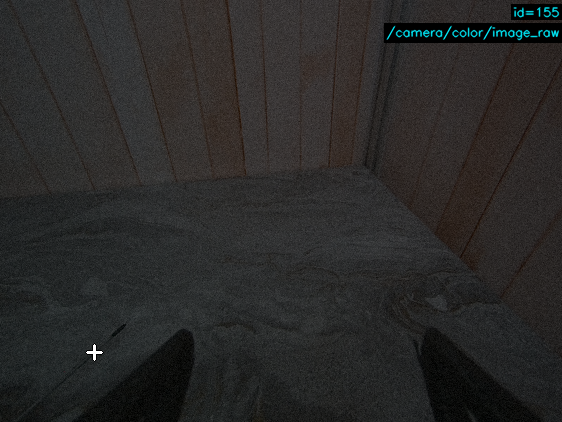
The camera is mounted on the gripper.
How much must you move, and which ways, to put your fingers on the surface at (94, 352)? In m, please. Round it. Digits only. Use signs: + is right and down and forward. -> [-0.18, 0.10, 0.06]
